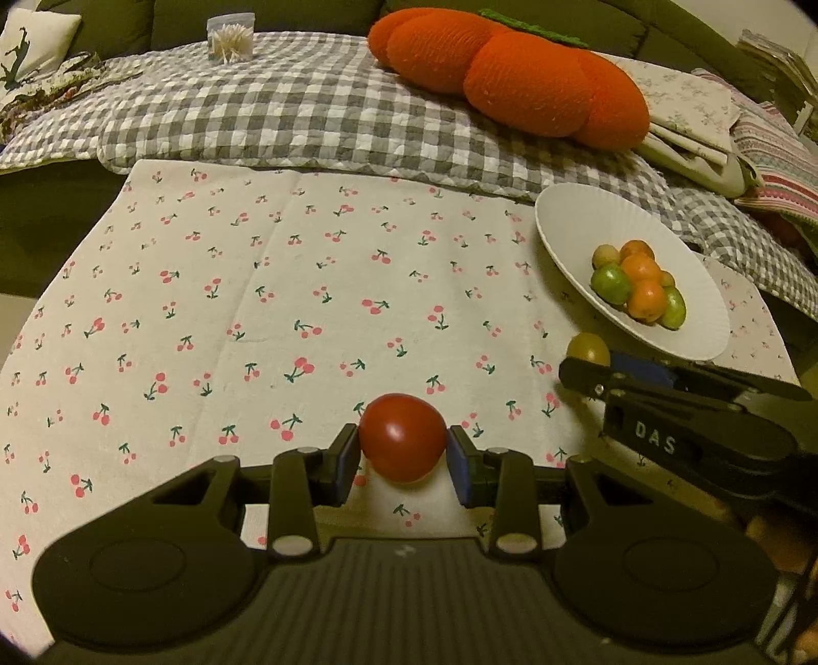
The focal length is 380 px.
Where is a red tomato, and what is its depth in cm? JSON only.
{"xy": [402, 433], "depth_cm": 14.1}
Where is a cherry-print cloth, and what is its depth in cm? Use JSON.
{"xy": [236, 310], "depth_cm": 22.6}
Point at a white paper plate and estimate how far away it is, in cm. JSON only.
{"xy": [577, 218], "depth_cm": 31.8}
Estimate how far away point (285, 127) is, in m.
0.31
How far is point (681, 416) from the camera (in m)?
0.12
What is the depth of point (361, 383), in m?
0.21
